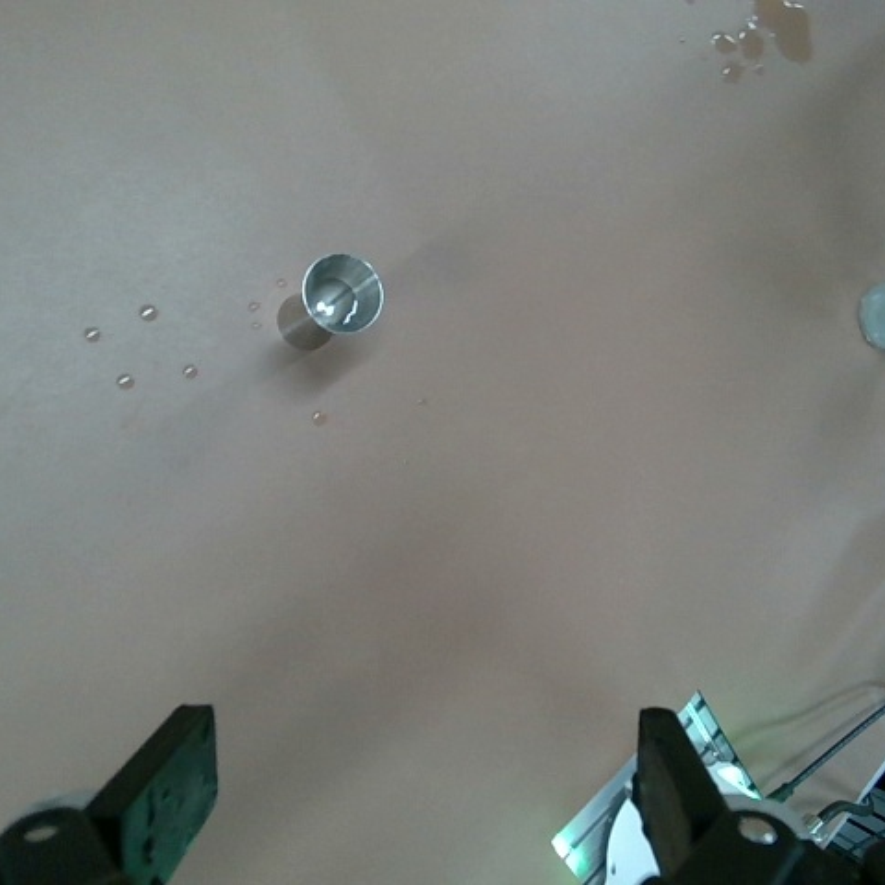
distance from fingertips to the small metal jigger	0.30 m
